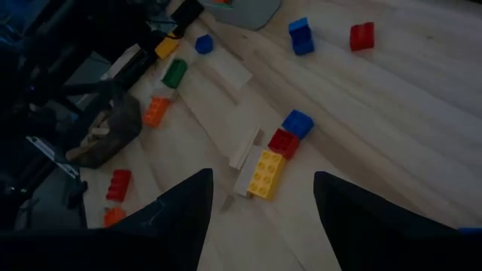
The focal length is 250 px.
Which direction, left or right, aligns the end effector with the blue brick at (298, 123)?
right
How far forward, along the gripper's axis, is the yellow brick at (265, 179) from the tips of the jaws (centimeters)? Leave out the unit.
19.9
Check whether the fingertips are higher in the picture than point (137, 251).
yes
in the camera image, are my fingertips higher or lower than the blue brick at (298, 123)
lower
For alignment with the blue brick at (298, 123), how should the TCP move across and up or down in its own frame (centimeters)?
6.7 to the right, 4.8 down
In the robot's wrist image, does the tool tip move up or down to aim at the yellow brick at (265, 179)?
down
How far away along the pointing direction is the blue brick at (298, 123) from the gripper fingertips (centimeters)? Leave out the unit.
23.4
